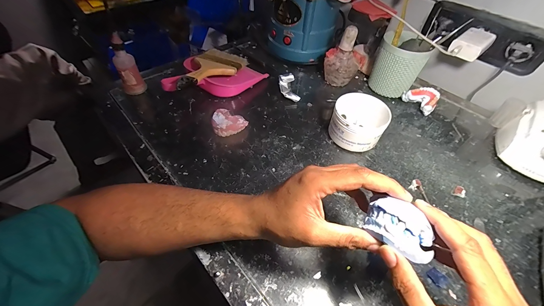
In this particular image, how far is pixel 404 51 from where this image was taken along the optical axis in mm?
449

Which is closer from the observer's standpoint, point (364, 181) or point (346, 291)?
point (364, 181)

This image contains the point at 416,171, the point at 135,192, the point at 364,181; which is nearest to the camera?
the point at 364,181

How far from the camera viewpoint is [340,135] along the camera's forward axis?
40.5cm

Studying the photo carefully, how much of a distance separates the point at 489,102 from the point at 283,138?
1.531ft

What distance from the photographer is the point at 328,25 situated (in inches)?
21.92

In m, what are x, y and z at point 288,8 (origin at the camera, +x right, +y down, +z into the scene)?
(0.036, -0.317, 0.527)

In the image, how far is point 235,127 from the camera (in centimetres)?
42.2

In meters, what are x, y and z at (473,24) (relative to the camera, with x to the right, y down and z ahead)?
(0.402, -0.257, 0.477)

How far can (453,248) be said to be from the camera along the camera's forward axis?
187mm

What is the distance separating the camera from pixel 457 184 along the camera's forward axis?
39.2cm

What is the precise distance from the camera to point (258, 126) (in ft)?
1.471

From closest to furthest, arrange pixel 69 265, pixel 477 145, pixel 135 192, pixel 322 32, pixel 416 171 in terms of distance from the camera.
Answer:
pixel 69 265, pixel 135 192, pixel 416 171, pixel 477 145, pixel 322 32

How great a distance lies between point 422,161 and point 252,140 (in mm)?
299

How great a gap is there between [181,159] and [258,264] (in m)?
0.208

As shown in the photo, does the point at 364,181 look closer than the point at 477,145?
Yes

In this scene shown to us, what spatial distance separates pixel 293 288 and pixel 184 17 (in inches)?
37.24

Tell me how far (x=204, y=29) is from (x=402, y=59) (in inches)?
25.70

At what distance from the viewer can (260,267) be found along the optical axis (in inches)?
11.55

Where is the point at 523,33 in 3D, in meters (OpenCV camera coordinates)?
(0.458, -0.218, 0.435)

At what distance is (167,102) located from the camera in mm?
485

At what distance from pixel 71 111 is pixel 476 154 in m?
1.306

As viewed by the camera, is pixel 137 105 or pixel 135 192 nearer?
pixel 135 192
